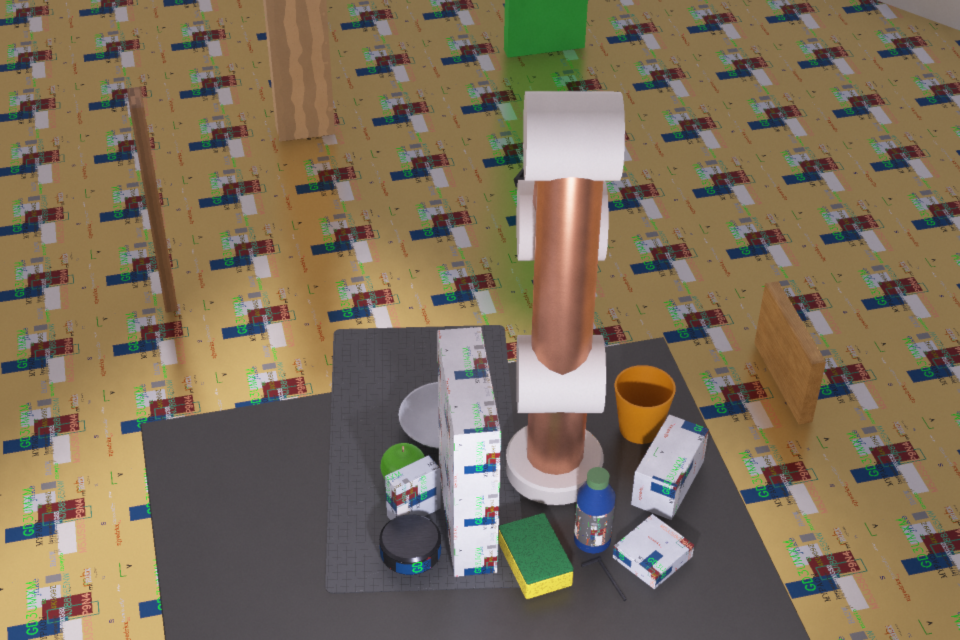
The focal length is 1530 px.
1. What's the z-distance of the can located at x=410, y=544 from the camera (meters)?
about 2.09 m
2. camera to the surface at x=6, y=533 distance pls
Use meters.
about 3.36 m
3. Between the can located at x=410, y=544 and the sponge located at x=535, y=555, how far is it (meters)?
about 0.17 m
4. What's the camera depth reading for the surface at x=431, y=401 (meters)?
about 2.33 m
5. What's the camera's distance to the box located at x=669, y=467 (meters)?
about 2.15 m
6. Quick one: depth of the sponge located at x=535, y=555 (meters)?
about 2.08 m
7. How far does the surface at x=679, y=461 lie from the point of view of this shot (meters)?
about 2.16 m
